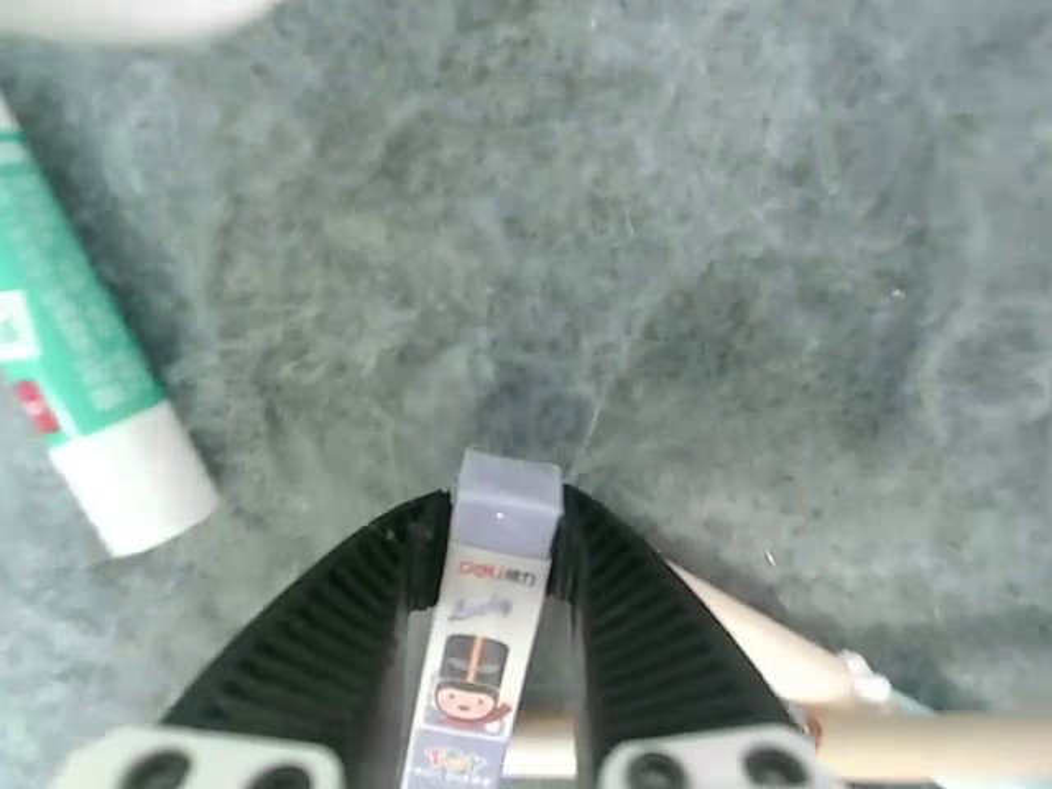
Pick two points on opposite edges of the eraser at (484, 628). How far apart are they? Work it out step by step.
Actual size ≈ 1.7 cm
Edge pixels: (433, 618), (535, 638)
Apparent size = √((535 − 433)² + (638 − 618)²) = 104 px
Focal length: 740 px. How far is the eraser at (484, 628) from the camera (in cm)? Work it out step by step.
Distance from the camera = focal length × actual size / apparent size = 740 × 1.7 / 104 = 12.1 cm
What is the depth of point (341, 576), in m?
0.105
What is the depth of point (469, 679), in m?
0.124
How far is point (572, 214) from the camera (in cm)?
12.0
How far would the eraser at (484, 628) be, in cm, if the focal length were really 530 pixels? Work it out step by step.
Distance from the camera = focal length × actual size / apparent size = 530 × 1.7 / 104 = 8.7 cm
